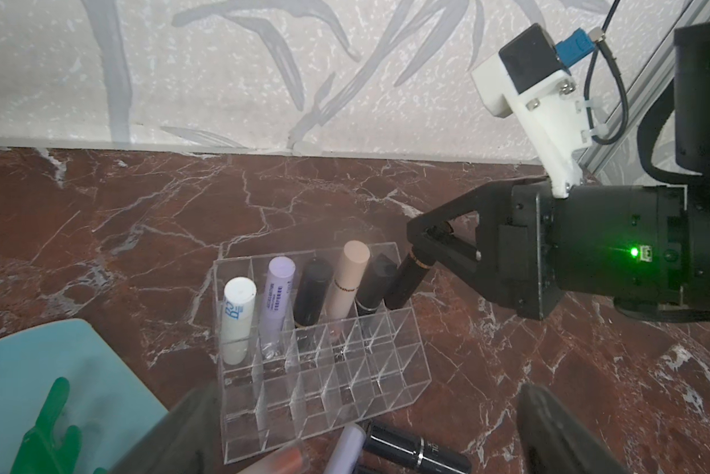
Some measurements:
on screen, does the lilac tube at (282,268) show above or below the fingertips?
above
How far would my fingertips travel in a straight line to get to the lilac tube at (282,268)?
approximately 15.6cm
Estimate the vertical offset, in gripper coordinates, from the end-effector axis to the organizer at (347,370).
down: 16.8cm
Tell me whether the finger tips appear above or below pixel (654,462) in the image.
above
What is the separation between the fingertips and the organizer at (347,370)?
approximately 22.4cm
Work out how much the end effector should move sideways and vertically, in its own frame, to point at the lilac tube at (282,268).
left: 5.2cm / down: 6.3cm
